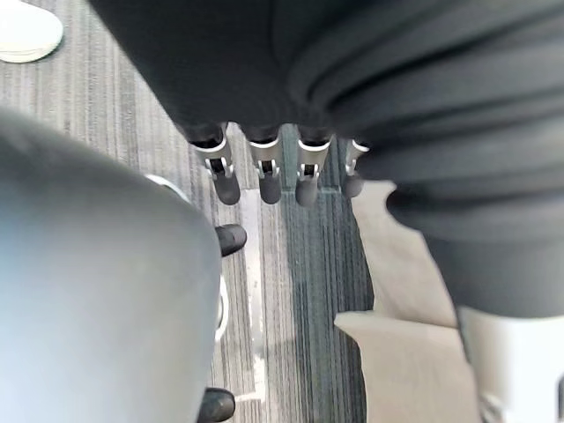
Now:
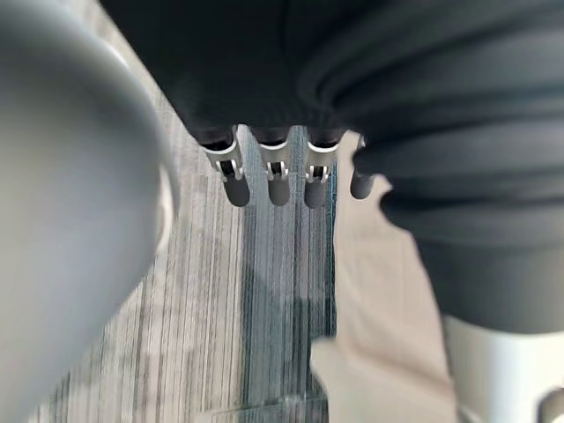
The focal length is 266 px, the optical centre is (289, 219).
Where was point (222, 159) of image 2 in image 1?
on the gripper
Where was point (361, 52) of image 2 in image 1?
on the gripper
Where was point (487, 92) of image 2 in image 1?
on the gripper
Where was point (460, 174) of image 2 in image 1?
on the gripper
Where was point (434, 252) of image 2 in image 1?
on the gripper
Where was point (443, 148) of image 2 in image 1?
on the gripper
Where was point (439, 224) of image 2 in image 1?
on the gripper
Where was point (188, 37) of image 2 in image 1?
on the gripper
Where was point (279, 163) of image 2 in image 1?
on the gripper
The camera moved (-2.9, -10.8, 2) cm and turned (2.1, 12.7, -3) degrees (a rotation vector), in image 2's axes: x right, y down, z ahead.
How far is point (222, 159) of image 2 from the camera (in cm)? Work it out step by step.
In image 1: it moves with the camera, so can't triangulate
Depth ≈ 13.5 cm
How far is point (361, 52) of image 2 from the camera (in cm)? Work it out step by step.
In image 1: it moves with the camera, so can't triangulate
Depth ≈ 5.2 cm
